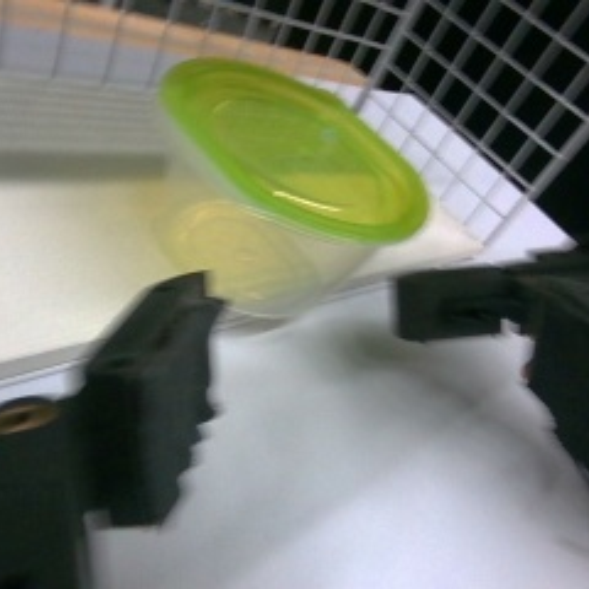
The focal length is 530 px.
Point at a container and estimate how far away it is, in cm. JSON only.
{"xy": [303, 217], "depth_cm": 16.6}
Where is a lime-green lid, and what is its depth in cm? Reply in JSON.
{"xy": [290, 146], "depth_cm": 20.6}
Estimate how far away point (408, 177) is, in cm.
21.9
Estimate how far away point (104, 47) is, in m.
0.302
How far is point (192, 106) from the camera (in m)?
0.181
